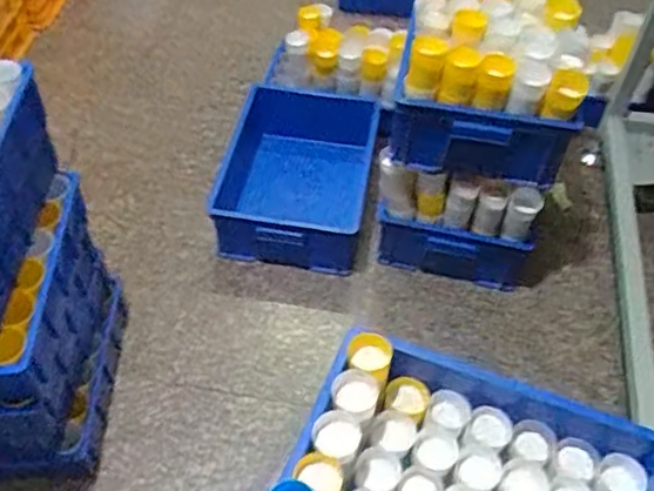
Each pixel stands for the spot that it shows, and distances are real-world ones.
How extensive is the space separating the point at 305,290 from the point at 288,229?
141 mm

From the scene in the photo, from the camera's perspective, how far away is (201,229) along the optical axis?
1.554 metres

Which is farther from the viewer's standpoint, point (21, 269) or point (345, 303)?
point (345, 303)

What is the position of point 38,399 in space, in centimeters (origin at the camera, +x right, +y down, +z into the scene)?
(-43.3, 23.1, 100.5)

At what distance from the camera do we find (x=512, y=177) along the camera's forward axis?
4.538 ft

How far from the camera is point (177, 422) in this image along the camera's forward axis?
4.300 ft

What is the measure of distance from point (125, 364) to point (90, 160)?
632 mm

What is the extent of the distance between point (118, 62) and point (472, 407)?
5.022 feet

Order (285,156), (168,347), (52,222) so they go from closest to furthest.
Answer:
(52,222) → (168,347) → (285,156)

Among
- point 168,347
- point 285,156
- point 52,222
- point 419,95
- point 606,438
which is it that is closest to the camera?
point 606,438

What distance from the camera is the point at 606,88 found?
178.5 centimetres

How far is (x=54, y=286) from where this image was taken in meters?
1.075

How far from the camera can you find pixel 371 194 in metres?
1.501

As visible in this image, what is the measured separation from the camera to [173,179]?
167.2cm

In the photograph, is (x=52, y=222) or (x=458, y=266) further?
(x=458, y=266)

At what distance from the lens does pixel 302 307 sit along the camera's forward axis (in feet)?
4.878

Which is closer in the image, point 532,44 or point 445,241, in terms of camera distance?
point 532,44

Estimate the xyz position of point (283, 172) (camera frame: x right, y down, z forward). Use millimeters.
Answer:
(-110, -185, 1691)

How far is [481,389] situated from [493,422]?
0.162ft

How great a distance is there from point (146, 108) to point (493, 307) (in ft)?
3.597

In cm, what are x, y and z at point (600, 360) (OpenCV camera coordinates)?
(58.8, 24.6, 144.1)

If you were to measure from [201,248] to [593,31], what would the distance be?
4.241 ft

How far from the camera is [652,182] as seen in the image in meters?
1.629
